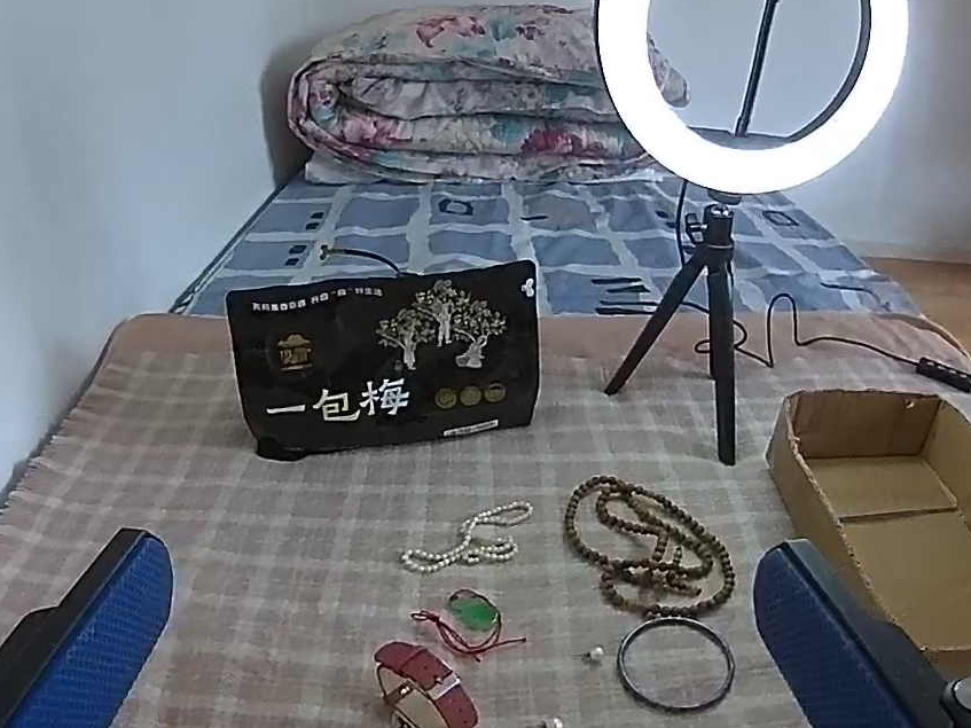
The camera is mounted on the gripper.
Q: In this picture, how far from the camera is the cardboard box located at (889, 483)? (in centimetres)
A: 49.4 cm, roughly.
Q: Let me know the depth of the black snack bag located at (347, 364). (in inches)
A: Looks like 21.3 in.
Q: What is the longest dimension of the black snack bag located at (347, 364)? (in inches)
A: It's 9.4 in long.
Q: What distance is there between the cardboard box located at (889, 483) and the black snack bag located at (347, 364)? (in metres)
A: The distance is about 0.453 m.
